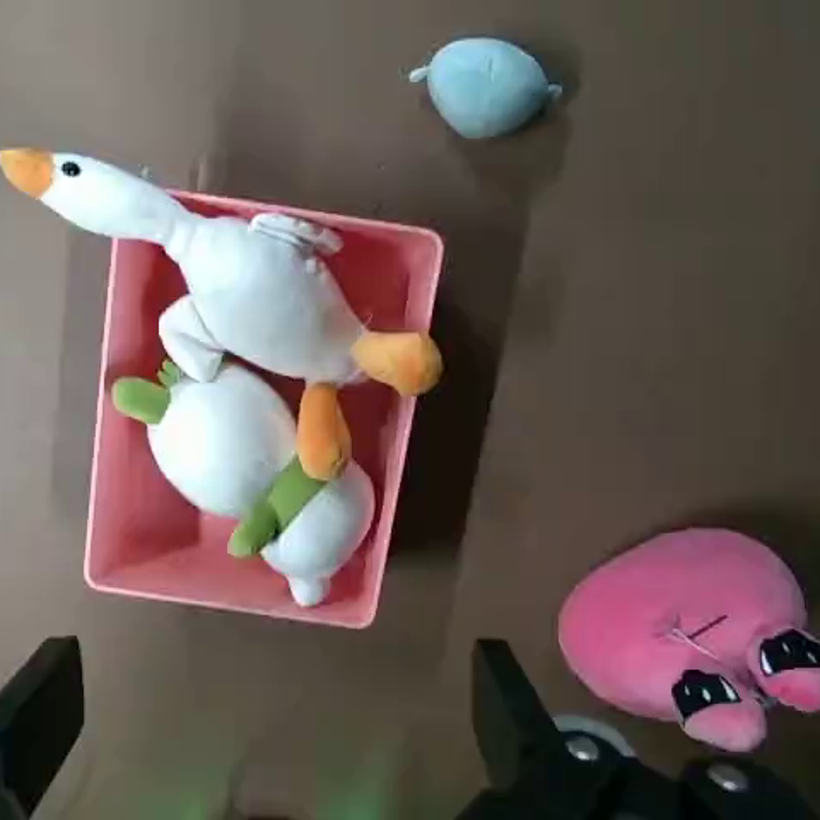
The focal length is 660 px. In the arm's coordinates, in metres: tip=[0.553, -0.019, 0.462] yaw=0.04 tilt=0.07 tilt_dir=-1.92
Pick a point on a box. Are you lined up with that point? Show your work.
Box: pixel (111, 530)
Going straight down, the gripper lands at: (321, 395)
Offset right in the image ~ -0.179 m
Offset up in the image ~ -0.116 m
Image right, in the arm's axes = (cos(yaw), sin(yaw)) = (cos(0.04), sin(0.04)) = (0.999, 0.040)
Image up, in the arm's axes = (-sin(yaw), cos(yaw)) = (-0.040, 0.999)
Move = offset right * image right + offset up * image up = -0.179 * (0.999, 0.040) + (-0.116) * (-0.040, 0.999) = (-0.174, -0.123) m
New position = tip + move = (0.553, -0.019) + (-0.174, -0.123) = (0.379, -0.142) m
Length of the move = sqrt((-0.174)**2 + (-0.123)**2) = 0.213 m
Lined up (within 0.02 m)? 0.213 >= 0.02, so no
